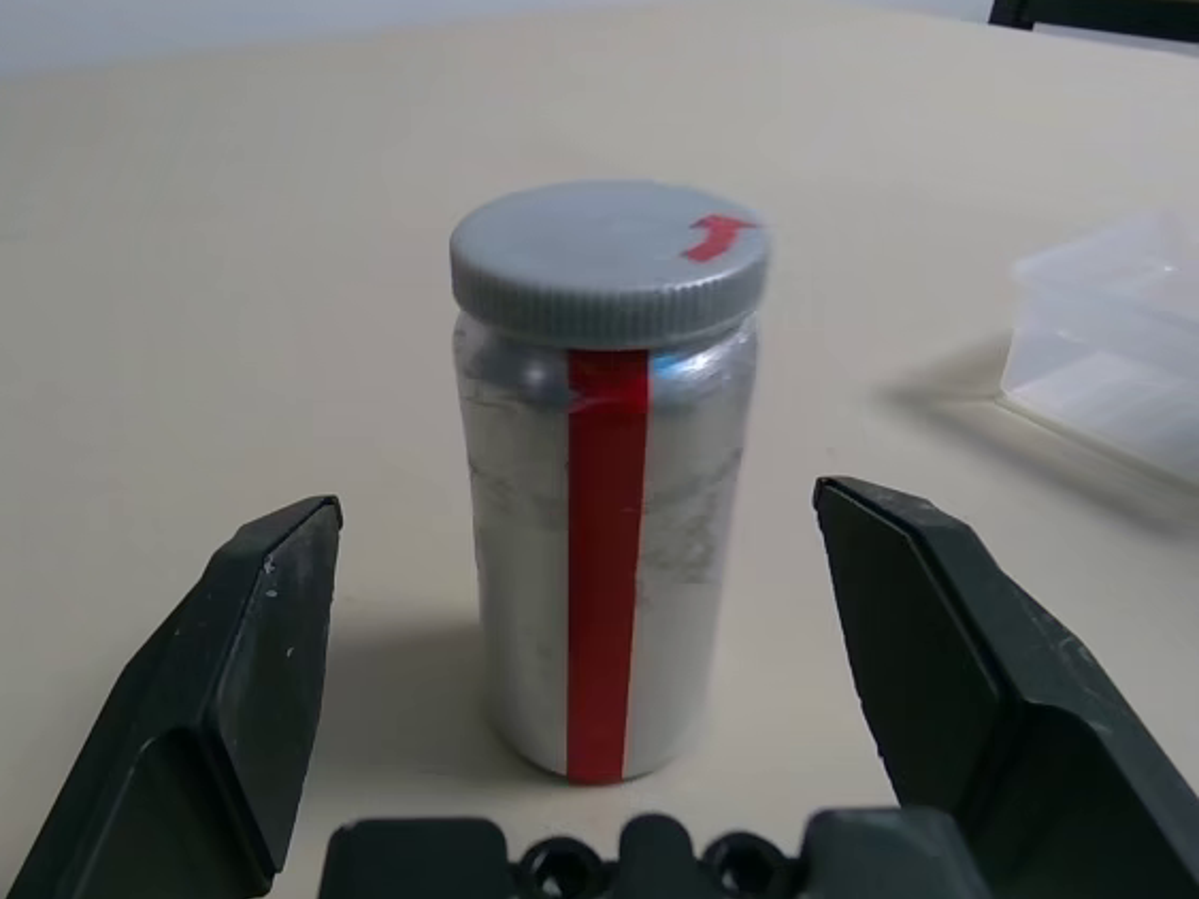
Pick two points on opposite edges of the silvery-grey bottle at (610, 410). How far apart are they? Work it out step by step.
True size ~ 12.5 cm
Endpoints: (610, 182), (610, 780)
Size in pixels = 780 - 182 = 598 px
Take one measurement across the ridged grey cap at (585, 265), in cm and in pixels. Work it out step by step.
True size ~ 4.7 cm
Endpoints: (452, 265), (765, 265)
Size in pixels = 765 - 452 = 313 px
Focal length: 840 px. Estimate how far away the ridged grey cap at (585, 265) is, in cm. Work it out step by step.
Depth = focal length * true size / size in pixels = 840 * 4.7 / 313 = 12.6 cm
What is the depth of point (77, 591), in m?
0.249
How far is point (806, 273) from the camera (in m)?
0.412
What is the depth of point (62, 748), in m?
0.205
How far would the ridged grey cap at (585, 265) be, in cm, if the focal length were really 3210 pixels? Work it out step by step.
Depth = focal length * true size / size in pixels = 3210 * 4.7 / 313 = 48.2 cm
